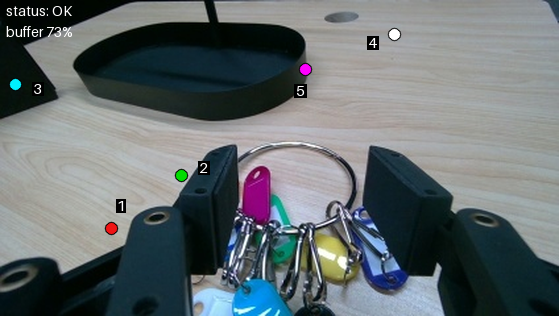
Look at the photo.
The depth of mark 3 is thirty-one centimetres.
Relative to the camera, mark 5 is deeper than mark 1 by ten centimetres.
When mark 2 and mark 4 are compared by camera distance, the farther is mark 4.
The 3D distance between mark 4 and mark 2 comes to thirty-one centimetres.
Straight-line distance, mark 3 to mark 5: thirty-one centimetres.
